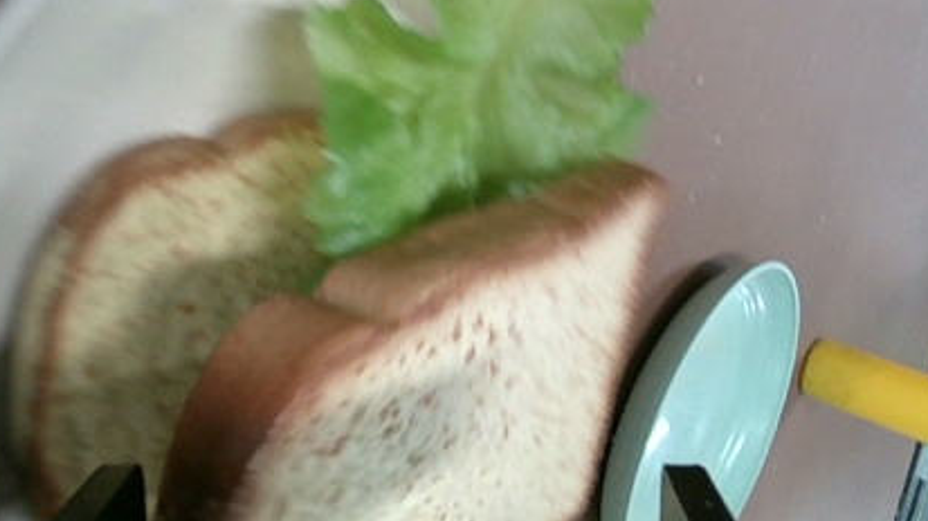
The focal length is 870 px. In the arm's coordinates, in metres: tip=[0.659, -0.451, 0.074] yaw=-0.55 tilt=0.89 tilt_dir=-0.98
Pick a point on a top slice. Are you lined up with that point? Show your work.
Top slice: pixel (410, 470)
Where the gripper would land if lowered vertically: (387, 470)
Gap right in the picture: about 0.006 m
Gap up in the picture: about -0.004 m
Picture right, in the arm's axes = (cos(yaw), sin(yaw)) = (cos(-0.55), sin(-0.55)) = (0.853, -0.523)
Picture up, in the arm's axes = (-sin(yaw), cos(yaw)) = (0.523, 0.853)
Move = gap right * picture right + gap up * picture up = 0.006 * (0.853, -0.523) + (-0.004) * (0.523, 0.853) = (0.003, -0.007) m
New position = tip + move = (0.659, -0.451) + (0.003, -0.007) = (0.662, -0.458) m
Distance to move = sqrt(0.003^2 + (-0.007)^2) = 0.008 m
Lined up (within 0.02 m)? 0.008 < 0.02, so yes
